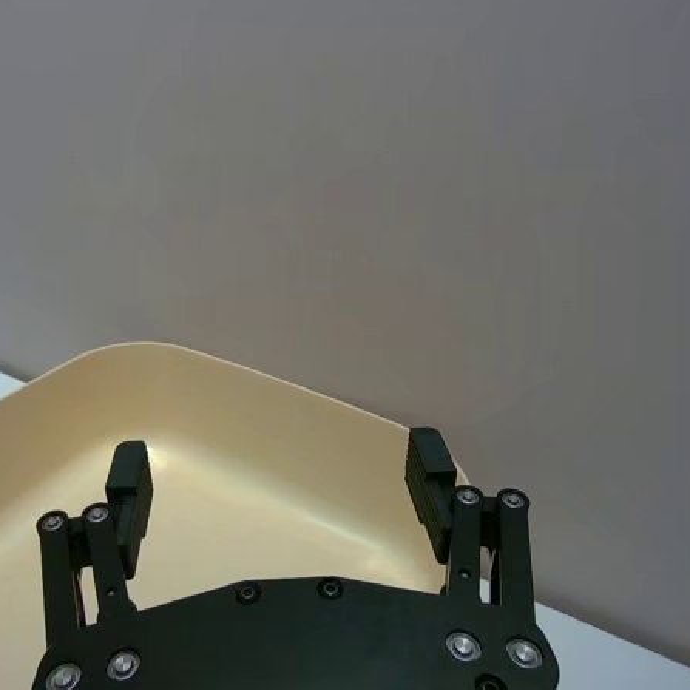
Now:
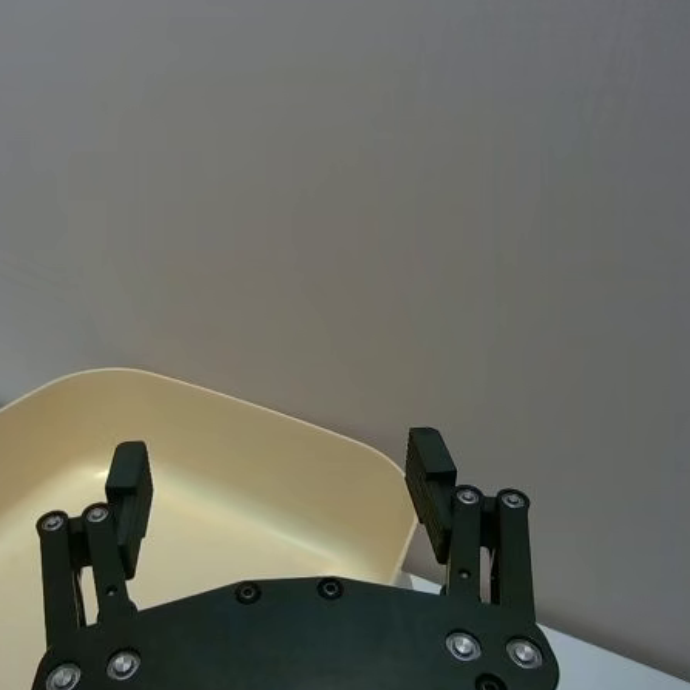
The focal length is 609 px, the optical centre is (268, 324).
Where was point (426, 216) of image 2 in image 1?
[497, 186]
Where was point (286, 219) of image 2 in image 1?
[336, 187]
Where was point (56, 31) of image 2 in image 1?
out of view
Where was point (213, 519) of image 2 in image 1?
[245, 504]
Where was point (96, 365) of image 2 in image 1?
[124, 338]
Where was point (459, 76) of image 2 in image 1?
[547, 23]
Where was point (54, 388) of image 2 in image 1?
[80, 362]
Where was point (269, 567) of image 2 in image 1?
[303, 558]
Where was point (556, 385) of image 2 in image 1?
[633, 377]
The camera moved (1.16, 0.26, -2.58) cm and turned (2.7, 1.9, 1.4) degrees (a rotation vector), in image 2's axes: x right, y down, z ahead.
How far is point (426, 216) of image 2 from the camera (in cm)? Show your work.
In image 1: (497, 186)
Lens distortion: small
Corrected for the turn = (497, 186) rotated by (-2.7, -1.9, -1.4) degrees = (469, 212)
Parallax in x = 469 - 426 = 43 px
Pixels from centre = 469 - 268 = 201 px
Depth = (focal length · move right - pixels from centre · move ahead) / parallax = (609 · 1.16 - 201 · (-2.58)) / 43 = (706.44 - (-518.58)) / 43 = 1225.02 / 43 = 28.5 cm
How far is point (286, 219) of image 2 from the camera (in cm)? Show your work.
In image 1: (336, 187)
Lens distortion: small
Corrected for the turn = (336, 187) rotated by (-2.7, -1.9, -1.4) degrees = (312, 216)
Parallax in x = 312 - 286 = 26 px
Pixels from centre = 312 - 268 = 44 px
Depth = (focal length · move right - pixels from centre · move ahead) / parallax = (609 · 1.16 - 44 · (-2.58)) / 26 = (706.44 - (-113.52)) / 26 = 819.96 / 26 = 31.5 cm
